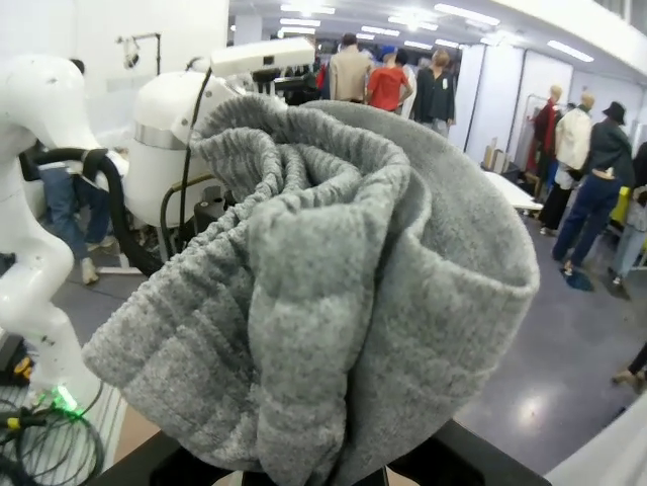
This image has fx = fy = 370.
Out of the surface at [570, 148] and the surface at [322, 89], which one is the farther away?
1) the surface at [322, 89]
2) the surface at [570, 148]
1
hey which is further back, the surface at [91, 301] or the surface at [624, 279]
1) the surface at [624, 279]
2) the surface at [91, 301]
1
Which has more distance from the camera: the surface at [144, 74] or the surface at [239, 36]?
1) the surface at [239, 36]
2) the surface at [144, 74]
1
